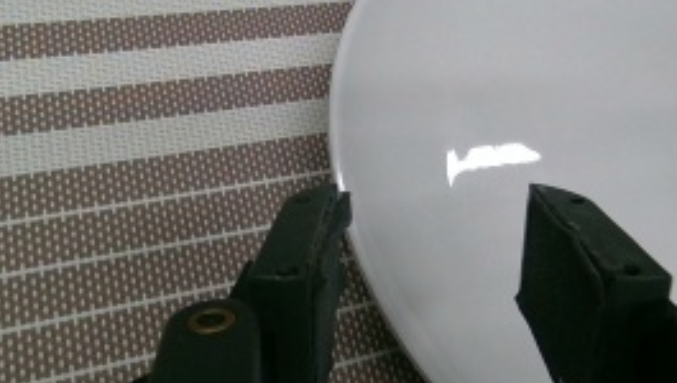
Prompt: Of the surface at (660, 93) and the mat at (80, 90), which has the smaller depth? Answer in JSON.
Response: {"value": "mat at (80, 90)"}

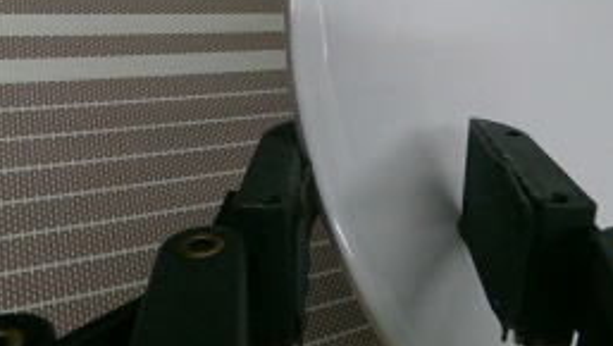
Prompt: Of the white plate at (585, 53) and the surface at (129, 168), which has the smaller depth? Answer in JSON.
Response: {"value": "white plate at (585, 53)"}

